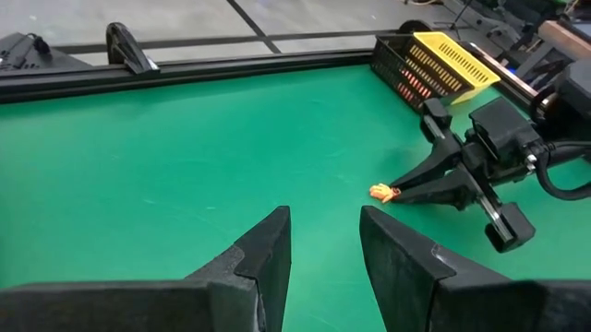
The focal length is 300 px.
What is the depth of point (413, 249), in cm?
7.1
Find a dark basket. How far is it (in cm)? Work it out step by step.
Position in the image: (416, 73)
Endpoints: (377, 38), (450, 103)
Size in the image = √((450 - 377)² + (103 - 38)²) = 98 px
Actual size ≈ 15.6 cm
Distance = focal length · actual size / size in the image = 300 · 15.6 / 98 = 47.8 cm
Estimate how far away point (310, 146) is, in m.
0.345
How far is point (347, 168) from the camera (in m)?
0.343
